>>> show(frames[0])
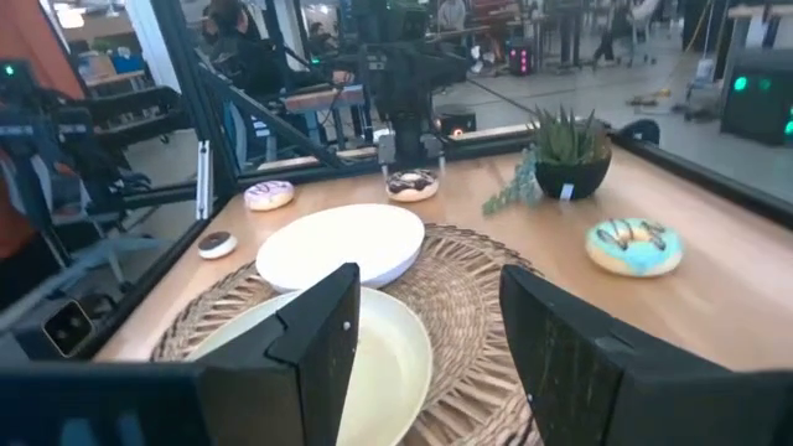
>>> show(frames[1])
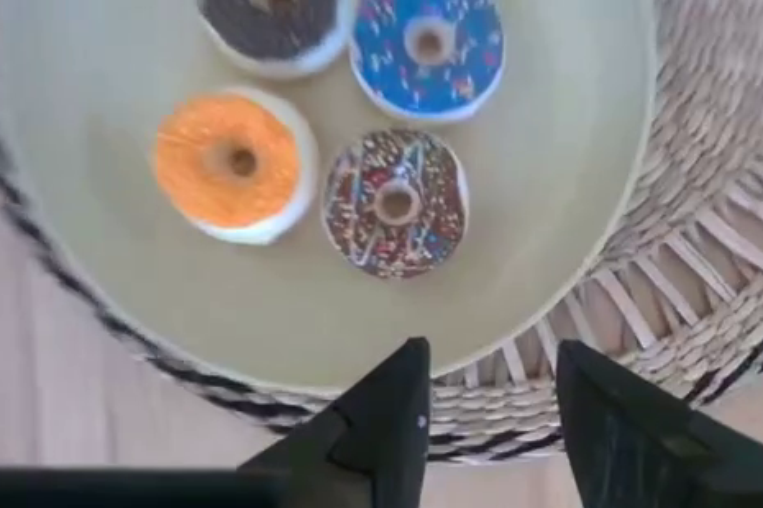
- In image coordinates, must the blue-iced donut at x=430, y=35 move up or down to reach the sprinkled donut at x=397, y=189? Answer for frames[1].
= down
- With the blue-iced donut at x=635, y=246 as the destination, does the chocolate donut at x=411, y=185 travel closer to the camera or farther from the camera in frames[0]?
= closer
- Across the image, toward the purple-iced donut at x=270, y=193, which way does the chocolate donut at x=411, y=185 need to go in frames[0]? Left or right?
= left
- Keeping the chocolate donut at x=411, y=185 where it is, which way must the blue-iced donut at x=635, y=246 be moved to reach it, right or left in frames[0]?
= left
